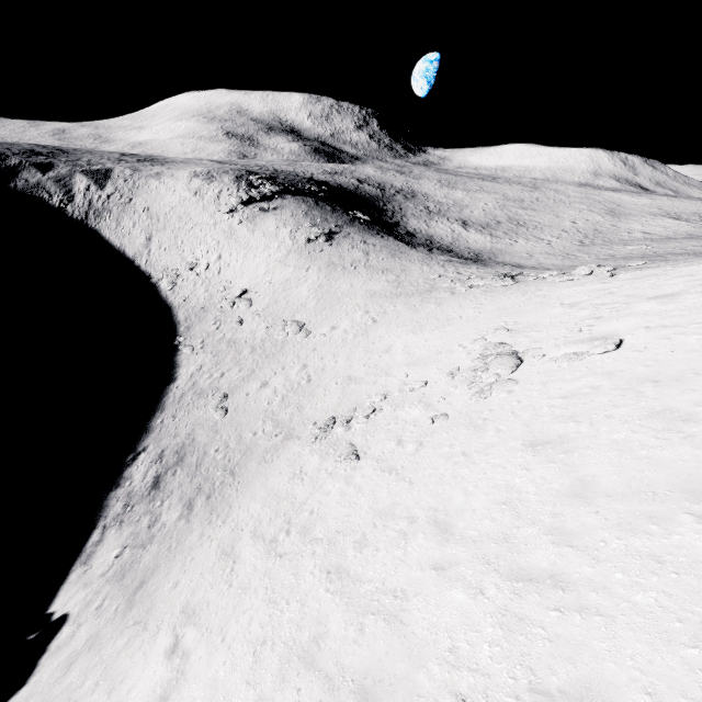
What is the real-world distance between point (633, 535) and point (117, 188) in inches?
2480

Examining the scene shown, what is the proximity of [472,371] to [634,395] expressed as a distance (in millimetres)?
6700

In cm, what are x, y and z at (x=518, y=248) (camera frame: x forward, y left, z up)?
(5284, -2518, 1544)

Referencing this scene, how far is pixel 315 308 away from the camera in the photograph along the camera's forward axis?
116 ft

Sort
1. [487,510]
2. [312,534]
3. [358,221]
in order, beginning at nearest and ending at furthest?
1. [487,510]
2. [312,534]
3. [358,221]

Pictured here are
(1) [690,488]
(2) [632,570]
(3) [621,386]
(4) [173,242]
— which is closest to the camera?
(2) [632,570]

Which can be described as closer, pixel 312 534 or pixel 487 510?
pixel 487 510

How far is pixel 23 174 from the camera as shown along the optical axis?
46.2 metres

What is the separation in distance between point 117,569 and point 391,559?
11.4 meters

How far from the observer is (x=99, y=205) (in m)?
47.3

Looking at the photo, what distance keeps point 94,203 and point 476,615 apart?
60.2m

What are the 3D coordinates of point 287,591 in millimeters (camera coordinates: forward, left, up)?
(9742, 1751, -6683)

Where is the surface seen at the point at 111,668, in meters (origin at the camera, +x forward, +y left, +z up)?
(9.50, 6.49, -8.59)

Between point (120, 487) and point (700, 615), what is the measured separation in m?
22.4

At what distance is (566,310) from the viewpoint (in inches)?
681

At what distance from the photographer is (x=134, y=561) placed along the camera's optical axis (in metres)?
13.8

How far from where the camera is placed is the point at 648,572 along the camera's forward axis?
5.57 metres

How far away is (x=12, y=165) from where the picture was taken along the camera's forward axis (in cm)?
4656

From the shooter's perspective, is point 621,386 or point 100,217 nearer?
point 621,386

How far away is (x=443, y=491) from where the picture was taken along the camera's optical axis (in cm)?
1029

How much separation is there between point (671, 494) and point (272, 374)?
24.4 m

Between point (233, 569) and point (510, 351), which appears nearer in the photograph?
point (233, 569)

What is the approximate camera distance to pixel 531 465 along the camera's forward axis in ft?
30.3
